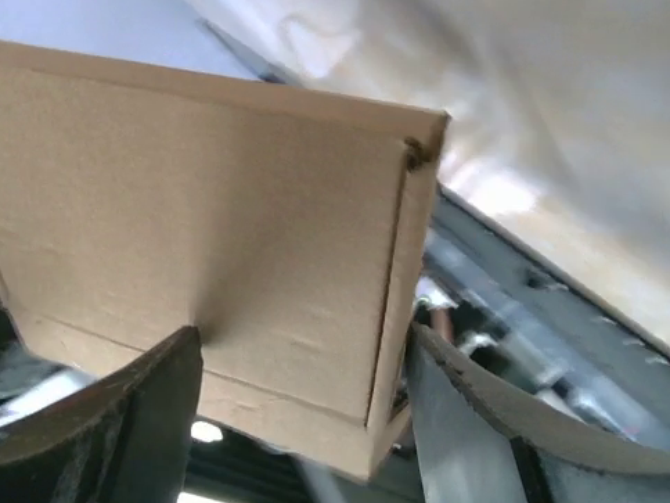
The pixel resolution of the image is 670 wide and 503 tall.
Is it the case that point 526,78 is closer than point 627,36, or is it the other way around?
point 627,36

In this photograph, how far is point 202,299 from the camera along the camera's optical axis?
141 millimetres

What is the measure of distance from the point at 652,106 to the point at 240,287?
94mm

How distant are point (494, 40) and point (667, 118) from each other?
0.032m

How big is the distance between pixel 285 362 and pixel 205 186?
5.2 centimetres

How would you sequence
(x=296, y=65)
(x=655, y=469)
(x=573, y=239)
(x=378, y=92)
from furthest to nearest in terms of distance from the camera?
(x=296, y=65) → (x=378, y=92) → (x=573, y=239) → (x=655, y=469)

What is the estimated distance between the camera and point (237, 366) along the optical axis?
0.151 meters

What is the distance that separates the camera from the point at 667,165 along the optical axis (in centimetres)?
8.0

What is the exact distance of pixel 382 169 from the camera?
10.2 centimetres

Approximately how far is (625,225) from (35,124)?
134 mm

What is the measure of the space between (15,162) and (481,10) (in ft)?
0.387

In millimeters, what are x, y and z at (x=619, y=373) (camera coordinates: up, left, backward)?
(-57, -134, -256)

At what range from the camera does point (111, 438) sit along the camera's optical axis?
0.253 ft

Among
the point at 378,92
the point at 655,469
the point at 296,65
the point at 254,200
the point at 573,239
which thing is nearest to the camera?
the point at 655,469

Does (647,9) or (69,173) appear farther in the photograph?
(69,173)

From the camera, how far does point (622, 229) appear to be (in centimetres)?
11.7

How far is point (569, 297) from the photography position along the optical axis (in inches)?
8.98

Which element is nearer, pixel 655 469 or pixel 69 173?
pixel 655 469

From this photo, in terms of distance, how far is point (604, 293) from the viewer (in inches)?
7.25

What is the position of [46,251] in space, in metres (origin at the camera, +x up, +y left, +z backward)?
(0.000, 0.084, -0.154)

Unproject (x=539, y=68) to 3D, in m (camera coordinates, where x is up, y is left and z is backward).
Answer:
(0.029, -0.032, -0.087)

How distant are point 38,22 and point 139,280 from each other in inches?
23.00

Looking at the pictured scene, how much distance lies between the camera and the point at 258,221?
0.120m
